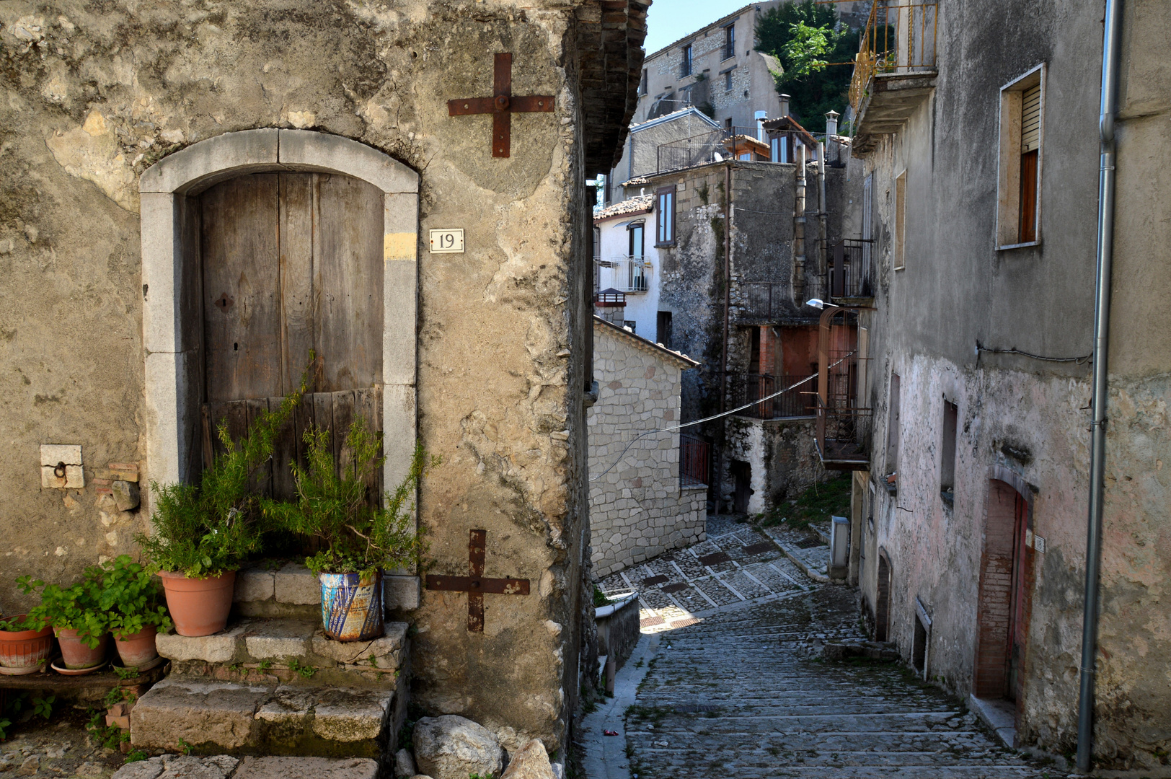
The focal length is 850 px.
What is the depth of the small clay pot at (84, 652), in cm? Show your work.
Endpoints: (56, 634), (107, 634)
Actual size: about 24.5 cm
Apparent size = 107 - 56 = 51 px
Depth = focal length * actual size / apparent size = 850 * 24.5 / 51 = 408.3 cm
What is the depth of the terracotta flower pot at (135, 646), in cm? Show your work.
Endpoints: (115, 643), (155, 643)
Actual size: about 19.4 cm
Apparent size = 155 - 115 = 40 px
Depth = focal length * actual size / apparent size = 850 * 19.4 / 40 = 412.2 cm
